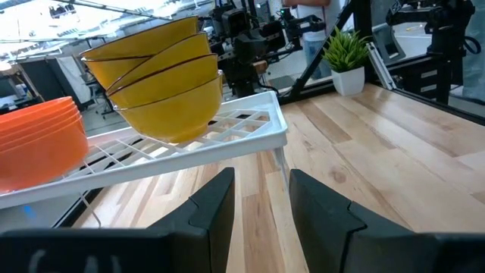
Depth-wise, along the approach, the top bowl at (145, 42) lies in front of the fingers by 4.8 inches.
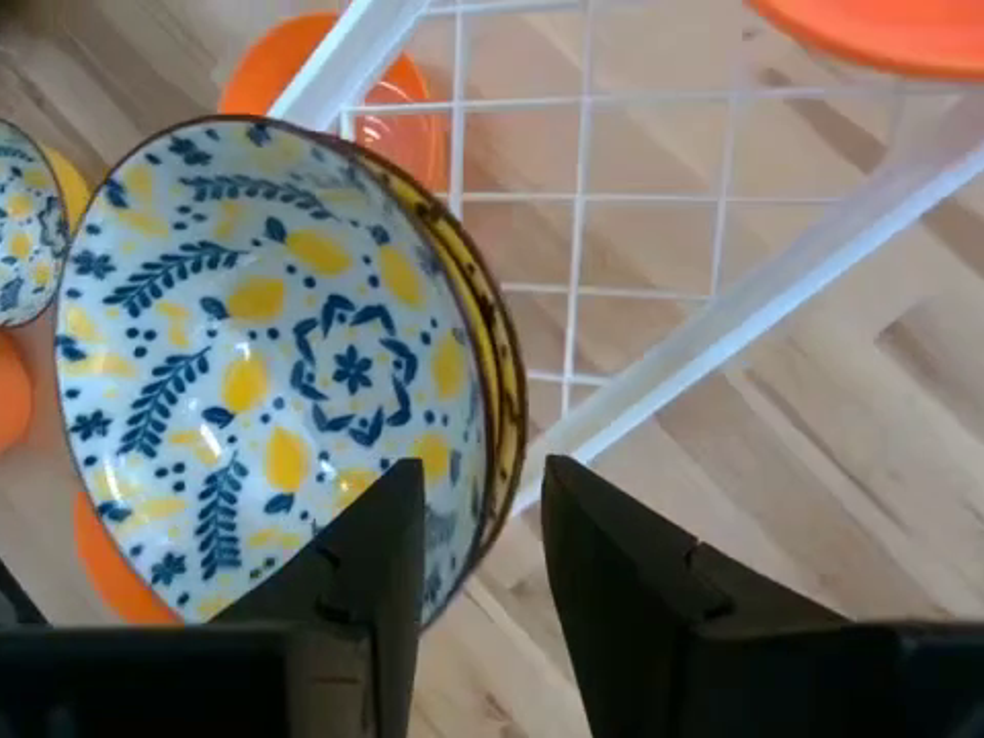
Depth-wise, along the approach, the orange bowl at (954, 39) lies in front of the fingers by 1.0 inches.
